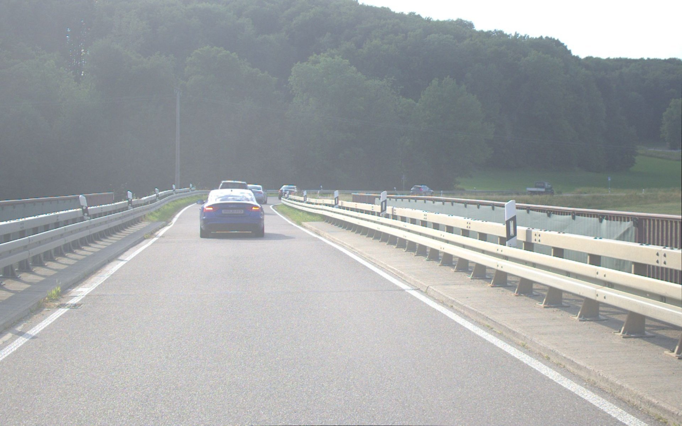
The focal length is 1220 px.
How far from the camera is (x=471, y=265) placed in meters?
18.6

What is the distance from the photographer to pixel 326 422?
24.1 feet

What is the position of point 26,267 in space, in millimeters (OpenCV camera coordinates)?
(-4596, 865, 17939)

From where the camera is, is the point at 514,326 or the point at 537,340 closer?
the point at 537,340

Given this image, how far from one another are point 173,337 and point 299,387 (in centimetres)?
294

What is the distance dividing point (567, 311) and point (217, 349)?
386 centimetres

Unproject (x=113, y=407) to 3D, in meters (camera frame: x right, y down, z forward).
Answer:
(-1.46, 1.28, 7.89)

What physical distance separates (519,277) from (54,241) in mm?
7499

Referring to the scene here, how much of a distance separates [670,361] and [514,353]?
5.05 ft

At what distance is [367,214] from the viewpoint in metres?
31.2

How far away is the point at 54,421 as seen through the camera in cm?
744

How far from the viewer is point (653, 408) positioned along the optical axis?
7779mm

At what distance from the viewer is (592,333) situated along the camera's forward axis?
10.7m

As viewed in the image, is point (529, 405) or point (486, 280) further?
point (486, 280)

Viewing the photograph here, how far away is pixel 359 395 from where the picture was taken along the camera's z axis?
8.23m

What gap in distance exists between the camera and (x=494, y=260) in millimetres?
17367

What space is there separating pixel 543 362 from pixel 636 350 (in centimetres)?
72

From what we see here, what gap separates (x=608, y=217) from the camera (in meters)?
14.9

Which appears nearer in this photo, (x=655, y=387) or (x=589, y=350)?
(x=655, y=387)

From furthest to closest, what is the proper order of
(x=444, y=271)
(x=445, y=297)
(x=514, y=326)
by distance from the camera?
(x=444, y=271)
(x=445, y=297)
(x=514, y=326)

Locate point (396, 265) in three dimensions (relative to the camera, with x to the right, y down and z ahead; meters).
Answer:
(0.95, 0.92, 19.83)

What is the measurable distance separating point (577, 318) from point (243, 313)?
367cm

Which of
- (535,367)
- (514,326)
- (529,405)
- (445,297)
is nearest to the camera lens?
(529,405)
